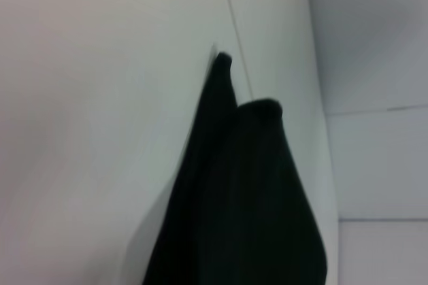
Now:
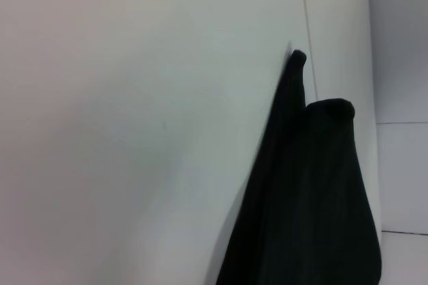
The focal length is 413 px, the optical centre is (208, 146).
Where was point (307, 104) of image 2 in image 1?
[238, 105]
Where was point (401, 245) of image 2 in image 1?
[359, 232]
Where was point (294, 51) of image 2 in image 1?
[219, 53]
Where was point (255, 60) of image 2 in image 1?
[172, 62]
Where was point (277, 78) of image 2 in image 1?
[201, 79]
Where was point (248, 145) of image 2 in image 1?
[169, 149]
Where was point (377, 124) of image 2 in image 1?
[327, 115]
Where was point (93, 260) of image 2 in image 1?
out of view
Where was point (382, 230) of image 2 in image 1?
[339, 220]
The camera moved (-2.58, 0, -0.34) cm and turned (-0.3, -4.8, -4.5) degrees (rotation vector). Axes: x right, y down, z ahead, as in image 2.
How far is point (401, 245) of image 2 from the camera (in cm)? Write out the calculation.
Match in image 1: (359, 232)
Lens distortion: small
Without the rotation = (359, 232) rotated by (0.3, 4.8, 4.5) degrees = (392, 246)
Shift in x = 392 − 401 = -9 px, too small to triangulate
Estimated depth ≈ 119.9 cm
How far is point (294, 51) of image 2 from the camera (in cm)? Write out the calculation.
Match in image 1: (219, 53)
Lens distortion: small
Without the rotation = (219, 53) rotated by (0.3, 4.8, 4.5) degrees = (261, 53)
Shift in x = 261 − 294 = -33 px
Pixels from centre = 261 − 208 = 53 px
Depth = (focal length × move right − pixels from centre × move ahead) ÷ shift = (413 × (-2.58) − 53 × (-0.34)) ÷ (-33) = (-1065.54 − (-18.02)) ÷ (-33) = -1047.52 ÷ (-33) = 31.7 cm
